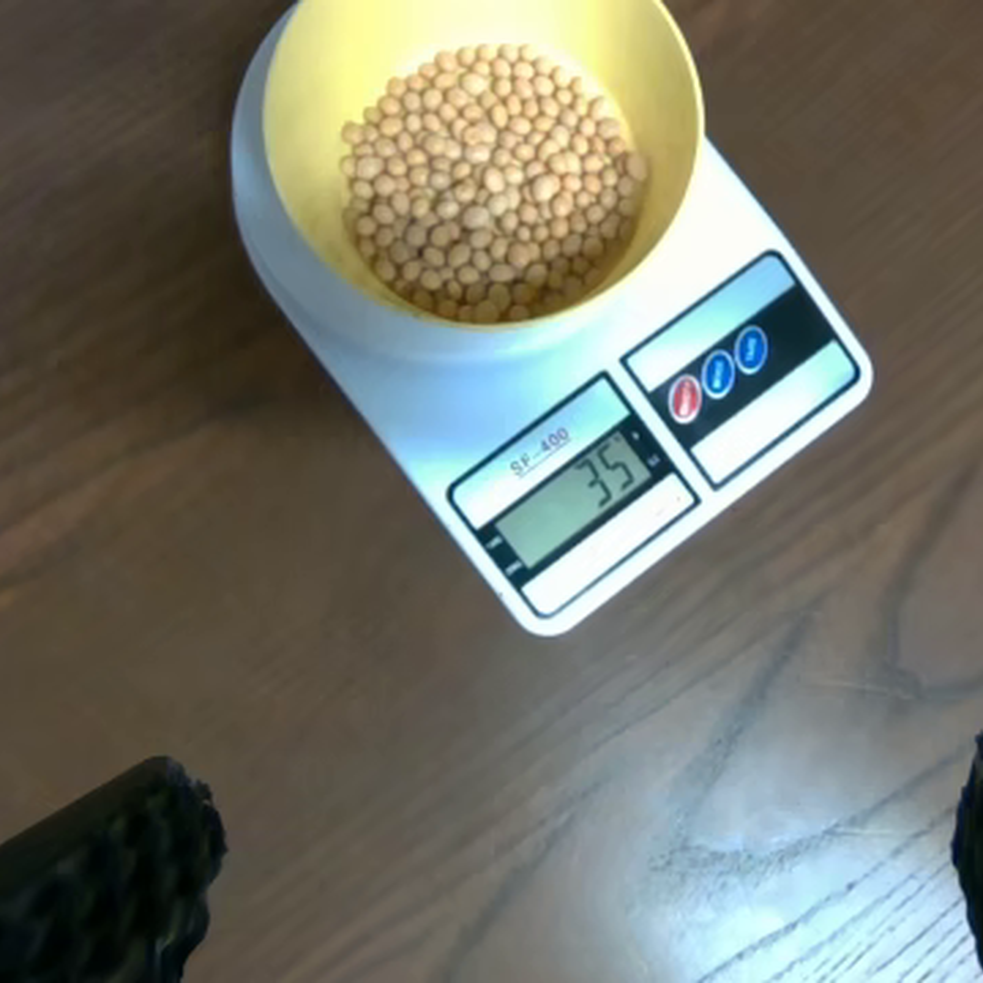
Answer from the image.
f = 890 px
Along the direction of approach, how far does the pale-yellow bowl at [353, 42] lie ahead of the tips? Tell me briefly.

Something like 0.220 m.

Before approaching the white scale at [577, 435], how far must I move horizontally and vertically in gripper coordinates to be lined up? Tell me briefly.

Shift 0.004 m to the left and 0.041 m down.

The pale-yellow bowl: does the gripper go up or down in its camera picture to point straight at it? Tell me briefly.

Up, toward the pale-yellow bowl.

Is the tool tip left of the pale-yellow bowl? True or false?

False

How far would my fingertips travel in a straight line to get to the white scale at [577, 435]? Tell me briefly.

Looks like 0.207 m.

